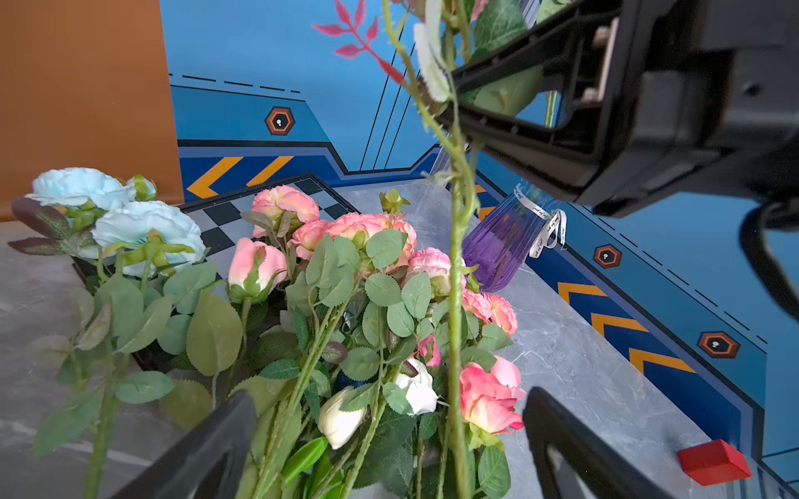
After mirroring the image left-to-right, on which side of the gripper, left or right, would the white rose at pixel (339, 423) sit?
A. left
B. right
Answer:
B. right
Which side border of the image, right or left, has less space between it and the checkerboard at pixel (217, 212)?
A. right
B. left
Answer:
B. left
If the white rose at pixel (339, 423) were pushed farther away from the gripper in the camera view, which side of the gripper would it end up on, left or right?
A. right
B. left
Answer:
B. left
